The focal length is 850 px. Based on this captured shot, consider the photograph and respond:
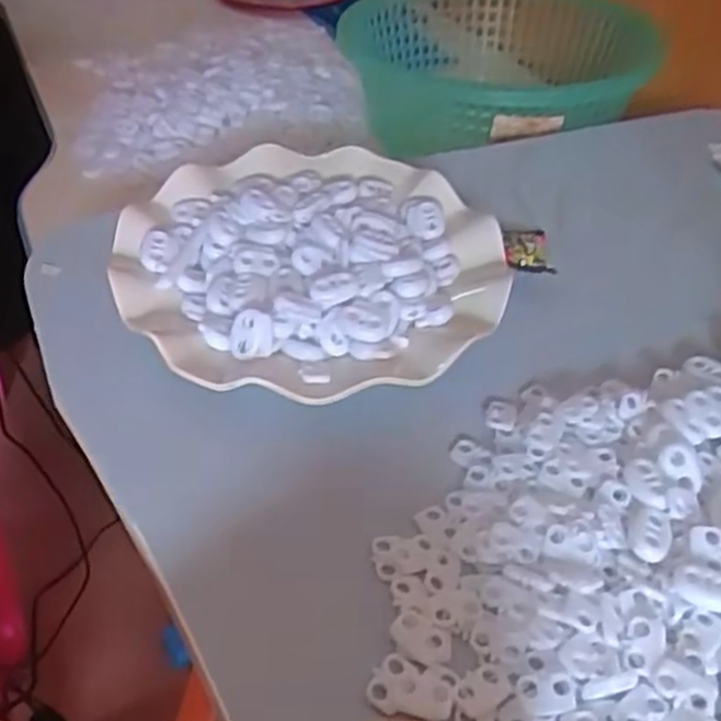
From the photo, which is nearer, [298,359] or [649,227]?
[298,359]

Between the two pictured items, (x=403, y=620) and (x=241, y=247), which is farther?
(x=241, y=247)

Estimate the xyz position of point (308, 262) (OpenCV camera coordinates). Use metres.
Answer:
(-0.024, -0.045, 0.388)

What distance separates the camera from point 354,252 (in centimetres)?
39.0

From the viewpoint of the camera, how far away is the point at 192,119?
0.646 meters

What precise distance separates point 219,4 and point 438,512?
0.807 m

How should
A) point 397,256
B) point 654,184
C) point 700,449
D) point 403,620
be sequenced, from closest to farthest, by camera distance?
1. point 403,620
2. point 700,449
3. point 397,256
4. point 654,184

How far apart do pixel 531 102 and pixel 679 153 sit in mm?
97

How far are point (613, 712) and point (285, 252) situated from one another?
0.235 meters

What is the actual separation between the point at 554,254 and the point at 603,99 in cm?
17.7

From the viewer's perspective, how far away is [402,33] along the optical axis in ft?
2.262

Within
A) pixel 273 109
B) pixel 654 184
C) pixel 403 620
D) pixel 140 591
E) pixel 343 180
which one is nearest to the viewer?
pixel 403 620

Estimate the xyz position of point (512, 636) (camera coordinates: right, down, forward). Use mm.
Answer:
(50, 90, 278)

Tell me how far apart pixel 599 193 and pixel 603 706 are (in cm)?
30.4

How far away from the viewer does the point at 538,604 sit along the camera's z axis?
286 mm

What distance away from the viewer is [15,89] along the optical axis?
0.781 m

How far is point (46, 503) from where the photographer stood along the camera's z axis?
1111mm

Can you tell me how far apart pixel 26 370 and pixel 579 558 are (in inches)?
28.61

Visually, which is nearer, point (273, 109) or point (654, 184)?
point (654, 184)

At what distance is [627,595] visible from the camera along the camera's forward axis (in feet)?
0.947

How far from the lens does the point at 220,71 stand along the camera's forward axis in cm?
67.8

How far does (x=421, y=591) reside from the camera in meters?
0.294

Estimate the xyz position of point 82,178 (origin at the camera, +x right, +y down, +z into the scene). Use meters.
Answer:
(-0.215, -0.141, 0.654)
